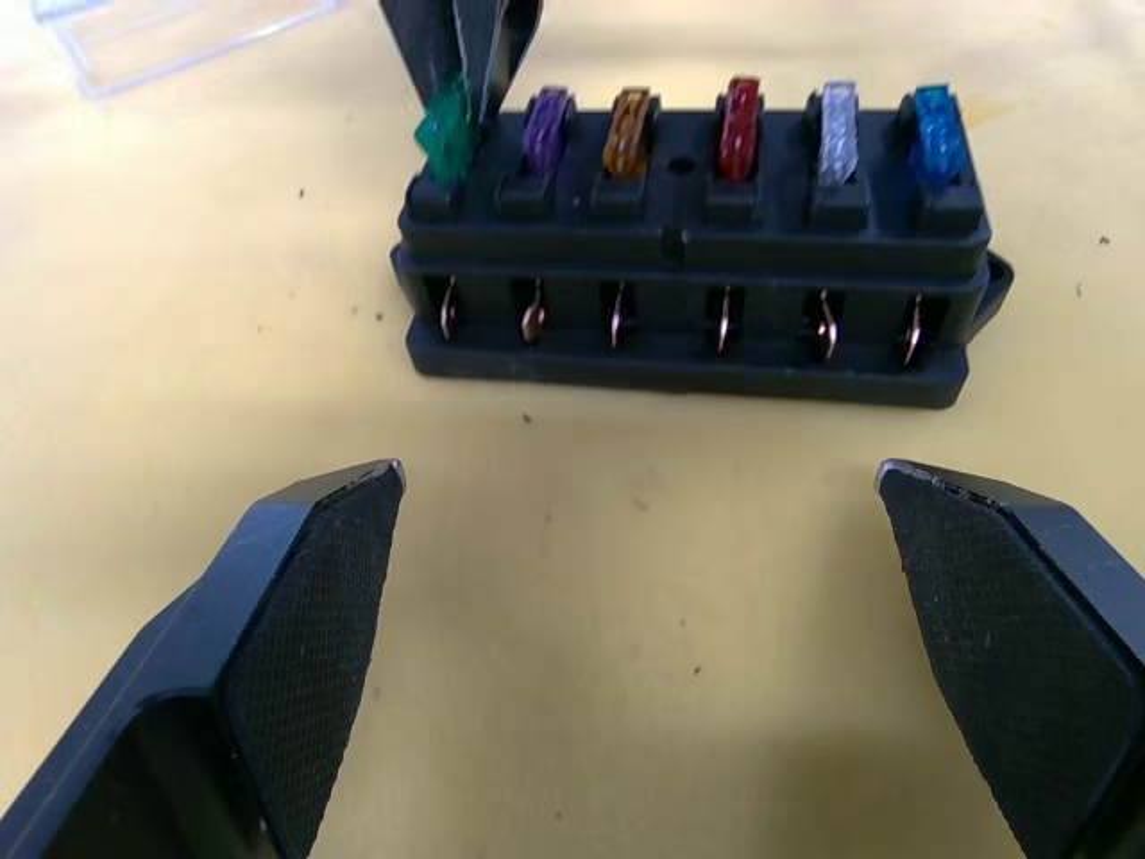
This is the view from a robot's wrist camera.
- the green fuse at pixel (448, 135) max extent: 1.5 centimeters
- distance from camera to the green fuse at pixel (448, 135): 11.3 centimeters
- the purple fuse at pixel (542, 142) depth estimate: 11.2 centimeters
